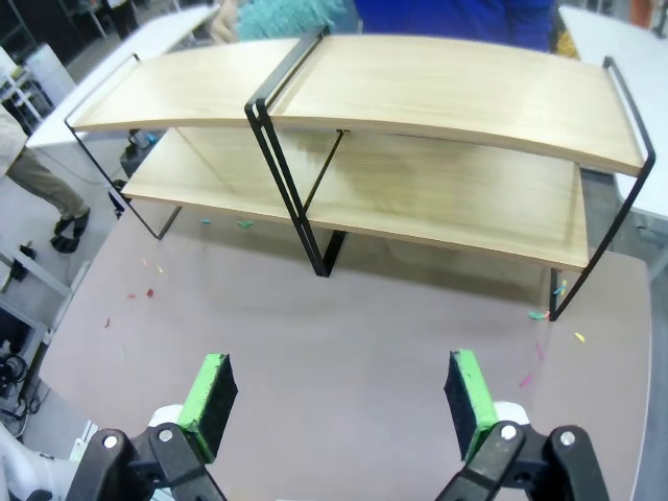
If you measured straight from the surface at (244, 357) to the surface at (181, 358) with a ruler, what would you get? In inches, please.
5.1 inches.
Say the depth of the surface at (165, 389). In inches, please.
23.6 inches.
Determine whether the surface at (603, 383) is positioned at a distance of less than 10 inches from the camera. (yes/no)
No.
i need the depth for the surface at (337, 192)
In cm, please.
54.6 centimeters.
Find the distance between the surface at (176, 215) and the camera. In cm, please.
82.4 centimeters.
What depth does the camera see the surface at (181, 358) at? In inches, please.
24.7 inches.
